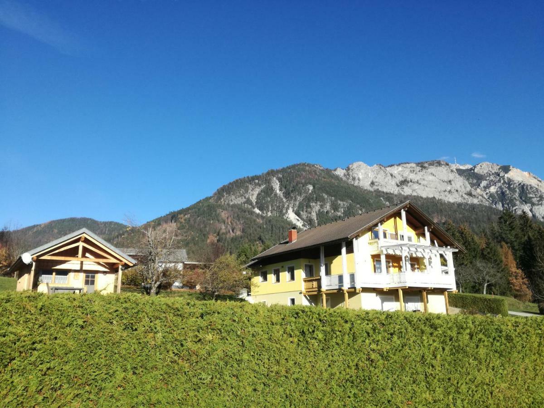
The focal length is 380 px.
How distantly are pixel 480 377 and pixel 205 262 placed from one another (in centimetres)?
5288

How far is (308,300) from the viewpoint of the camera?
31.4m

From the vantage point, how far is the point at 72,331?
6480 mm

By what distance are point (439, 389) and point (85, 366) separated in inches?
340

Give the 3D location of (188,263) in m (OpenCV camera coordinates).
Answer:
(-13.27, 9.39, 60.19)

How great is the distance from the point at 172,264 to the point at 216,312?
35649mm

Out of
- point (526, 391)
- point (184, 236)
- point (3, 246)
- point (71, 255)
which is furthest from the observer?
point (3, 246)

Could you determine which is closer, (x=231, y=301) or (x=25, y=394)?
(x=25, y=394)

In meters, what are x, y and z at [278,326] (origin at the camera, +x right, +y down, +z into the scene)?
(0.14, 2.70, 8.34)

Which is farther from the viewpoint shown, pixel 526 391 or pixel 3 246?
pixel 3 246

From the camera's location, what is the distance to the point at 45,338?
20.4 feet

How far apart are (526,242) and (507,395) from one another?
65471 millimetres

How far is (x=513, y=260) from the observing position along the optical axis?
70.6 metres

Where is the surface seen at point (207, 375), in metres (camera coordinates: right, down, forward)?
(-1.26, 3.35, 7.42)

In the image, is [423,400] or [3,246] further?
[3,246]

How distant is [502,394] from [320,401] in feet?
21.5

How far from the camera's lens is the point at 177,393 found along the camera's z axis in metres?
7.07

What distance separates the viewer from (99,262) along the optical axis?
760 inches

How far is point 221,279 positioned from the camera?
41.0 meters

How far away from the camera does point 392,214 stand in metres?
31.3

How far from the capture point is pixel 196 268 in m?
47.9

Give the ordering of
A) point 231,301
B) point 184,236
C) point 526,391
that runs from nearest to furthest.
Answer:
1. point 231,301
2. point 526,391
3. point 184,236

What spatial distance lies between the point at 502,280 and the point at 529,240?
10358 millimetres
